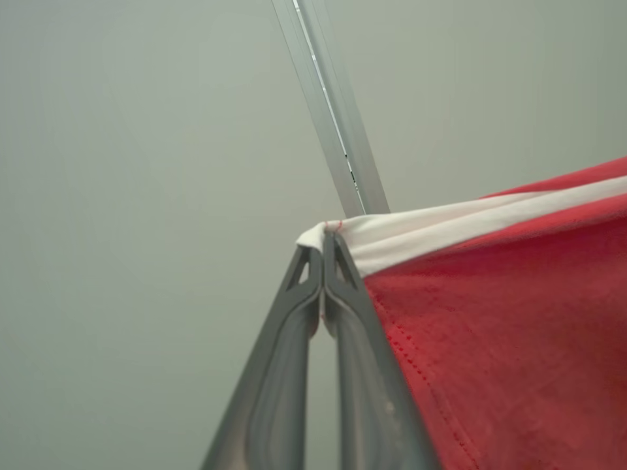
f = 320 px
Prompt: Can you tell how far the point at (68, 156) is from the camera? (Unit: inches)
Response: About 16.1 inches from the camera.

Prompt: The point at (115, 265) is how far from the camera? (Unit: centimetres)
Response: Its depth is about 43.6 centimetres.

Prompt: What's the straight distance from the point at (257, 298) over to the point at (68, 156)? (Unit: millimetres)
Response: About 319 millimetres, straight-line.

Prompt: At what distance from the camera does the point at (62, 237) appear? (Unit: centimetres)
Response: Roughly 42.1 centimetres from the viewpoint.

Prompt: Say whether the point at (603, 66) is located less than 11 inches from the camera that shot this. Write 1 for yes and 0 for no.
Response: 0

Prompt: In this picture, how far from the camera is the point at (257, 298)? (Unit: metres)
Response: About 0.475 metres.

